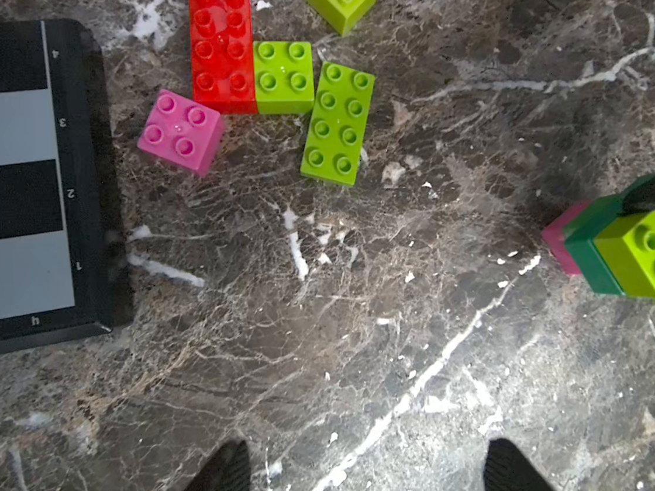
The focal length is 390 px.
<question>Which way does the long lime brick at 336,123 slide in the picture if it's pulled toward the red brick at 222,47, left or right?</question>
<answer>left</answer>
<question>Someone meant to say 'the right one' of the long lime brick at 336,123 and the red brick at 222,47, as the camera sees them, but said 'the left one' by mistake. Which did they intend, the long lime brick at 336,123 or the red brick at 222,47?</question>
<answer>the long lime brick</answer>
